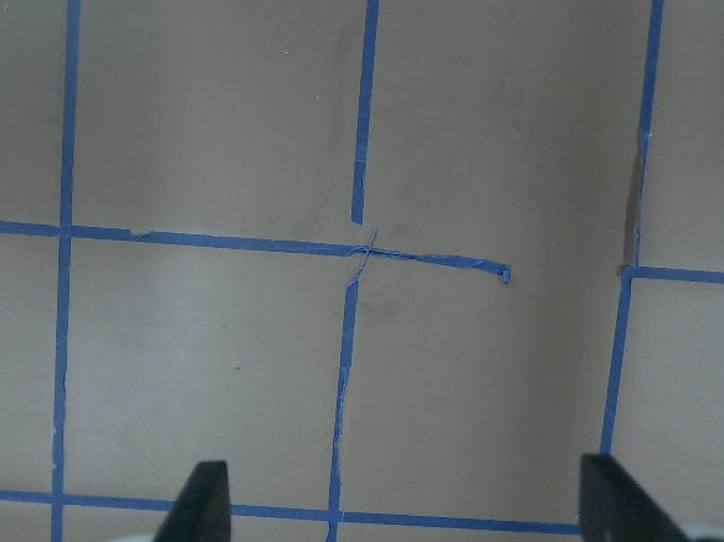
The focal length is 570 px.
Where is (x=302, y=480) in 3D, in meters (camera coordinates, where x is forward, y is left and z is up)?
(0.519, 0.053, -0.188)

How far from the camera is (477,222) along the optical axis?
0.493 m

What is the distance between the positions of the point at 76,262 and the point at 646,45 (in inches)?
20.31

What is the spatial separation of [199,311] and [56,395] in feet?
0.481

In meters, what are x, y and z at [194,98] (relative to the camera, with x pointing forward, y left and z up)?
(0.474, 0.139, 0.144)

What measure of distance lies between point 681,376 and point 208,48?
19.67 inches

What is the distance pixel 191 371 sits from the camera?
0.504 meters

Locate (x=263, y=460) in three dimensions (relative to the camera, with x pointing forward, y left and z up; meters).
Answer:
(0.516, 0.088, -0.170)

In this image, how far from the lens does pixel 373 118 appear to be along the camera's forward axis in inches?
18.89

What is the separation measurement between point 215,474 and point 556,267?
41.9cm

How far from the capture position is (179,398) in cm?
50.7

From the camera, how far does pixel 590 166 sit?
0.489 meters

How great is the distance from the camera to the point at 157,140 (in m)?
0.477

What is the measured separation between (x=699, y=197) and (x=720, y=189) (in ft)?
0.065

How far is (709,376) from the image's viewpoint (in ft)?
1.689

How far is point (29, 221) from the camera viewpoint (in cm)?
48.3

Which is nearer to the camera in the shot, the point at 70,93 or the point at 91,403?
the point at 70,93

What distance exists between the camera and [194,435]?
1.680ft

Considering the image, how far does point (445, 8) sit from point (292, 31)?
12.8 centimetres

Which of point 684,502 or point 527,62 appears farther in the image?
point 684,502
